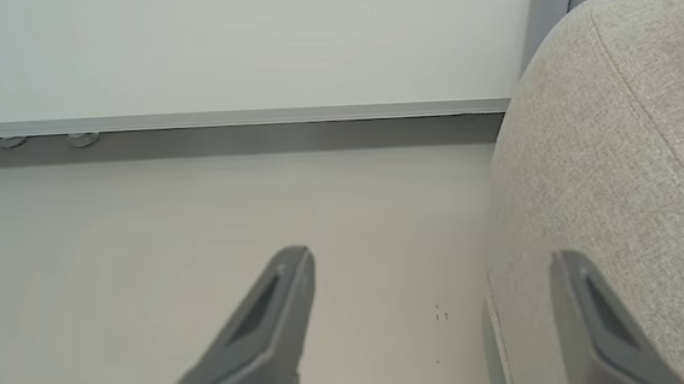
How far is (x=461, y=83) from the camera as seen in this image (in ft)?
2.244

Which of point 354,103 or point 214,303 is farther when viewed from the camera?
point 354,103

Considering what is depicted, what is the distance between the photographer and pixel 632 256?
23.0cm

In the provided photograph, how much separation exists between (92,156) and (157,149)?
83 mm

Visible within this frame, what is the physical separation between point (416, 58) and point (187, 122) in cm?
27.8

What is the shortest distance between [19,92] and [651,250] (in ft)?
2.256

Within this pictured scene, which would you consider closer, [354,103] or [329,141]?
[354,103]

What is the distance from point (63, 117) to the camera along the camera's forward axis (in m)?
0.722

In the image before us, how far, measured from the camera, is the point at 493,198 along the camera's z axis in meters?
0.420

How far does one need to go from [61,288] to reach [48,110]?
8.25 inches

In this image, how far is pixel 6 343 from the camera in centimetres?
59.8

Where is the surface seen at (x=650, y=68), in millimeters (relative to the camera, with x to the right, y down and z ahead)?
(148, -60, 273)

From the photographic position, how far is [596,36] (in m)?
0.317

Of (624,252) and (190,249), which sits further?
(190,249)

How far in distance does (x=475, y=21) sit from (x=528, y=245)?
379 millimetres

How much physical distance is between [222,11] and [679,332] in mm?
549

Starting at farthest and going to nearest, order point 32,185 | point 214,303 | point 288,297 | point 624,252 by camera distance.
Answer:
point 32,185
point 214,303
point 624,252
point 288,297

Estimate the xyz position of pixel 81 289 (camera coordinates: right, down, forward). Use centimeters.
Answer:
(-26.6, 10.1, 63.9)

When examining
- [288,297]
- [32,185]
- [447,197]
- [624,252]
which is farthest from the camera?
[32,185]

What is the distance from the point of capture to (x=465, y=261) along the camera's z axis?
61.7 centimetres

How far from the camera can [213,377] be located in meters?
0.082

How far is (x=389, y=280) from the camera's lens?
1.993 ft

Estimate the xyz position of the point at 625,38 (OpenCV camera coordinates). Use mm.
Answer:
(148, -81, 300)
